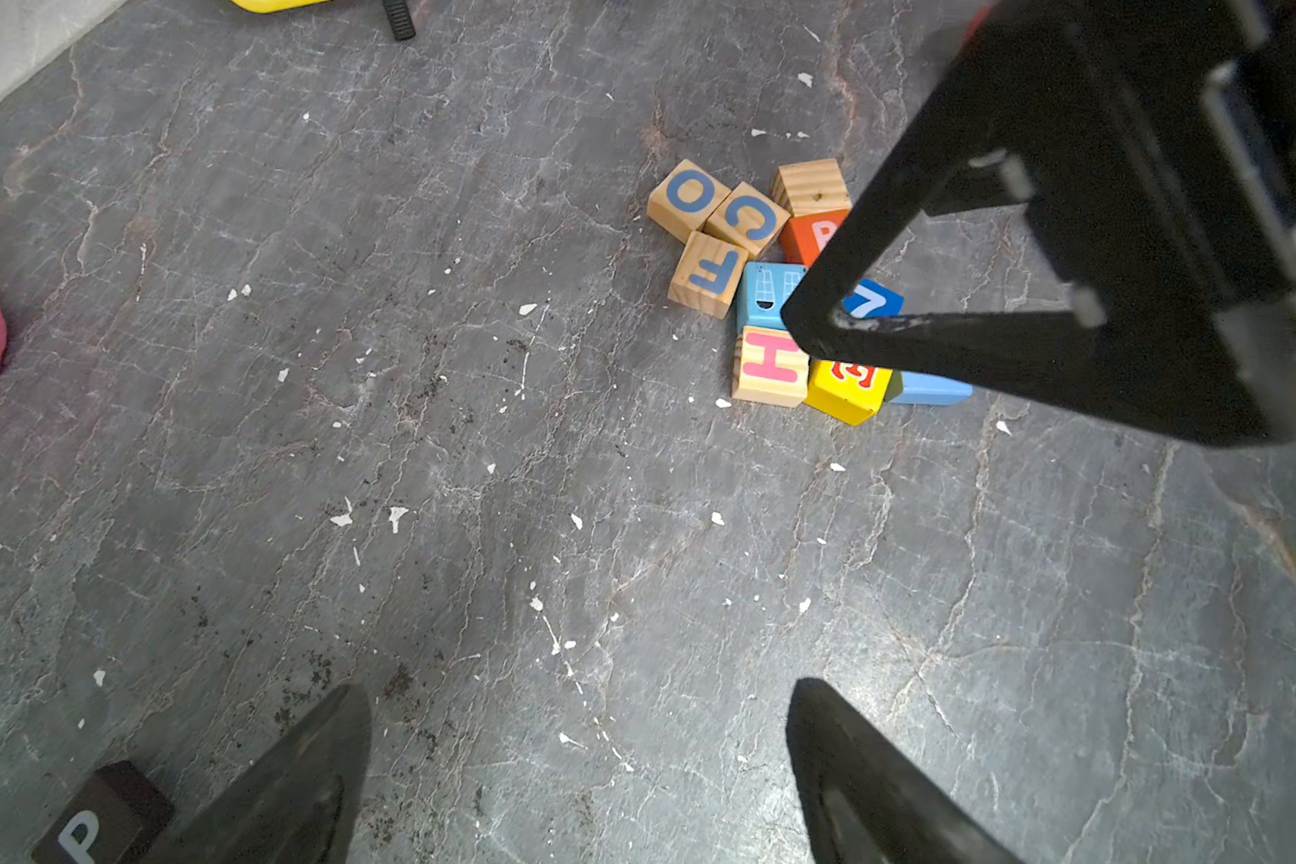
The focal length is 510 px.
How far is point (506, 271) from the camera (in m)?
0.262
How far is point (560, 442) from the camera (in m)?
0.236
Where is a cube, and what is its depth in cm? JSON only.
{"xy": [744, 221], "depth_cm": 25.1}
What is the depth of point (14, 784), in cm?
20.0
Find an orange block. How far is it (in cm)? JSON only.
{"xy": [804, 237], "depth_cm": 24.7}
